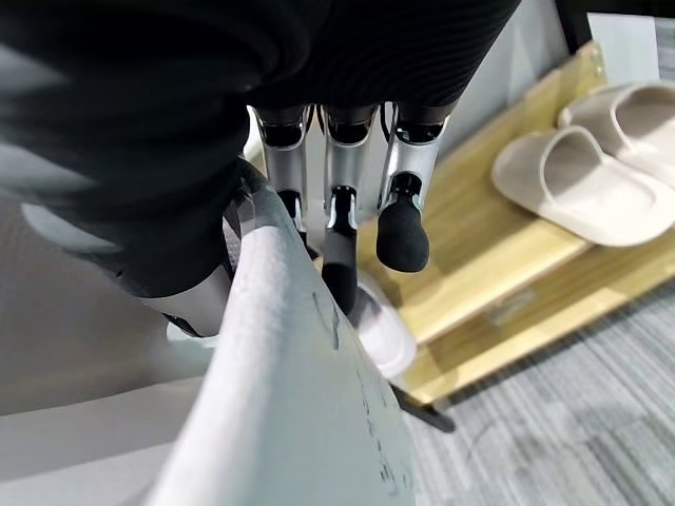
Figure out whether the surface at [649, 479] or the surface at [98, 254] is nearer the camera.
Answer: surface at [98, 254]
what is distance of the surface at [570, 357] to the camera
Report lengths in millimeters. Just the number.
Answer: 618
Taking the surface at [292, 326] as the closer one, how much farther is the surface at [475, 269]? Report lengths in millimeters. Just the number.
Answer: 474
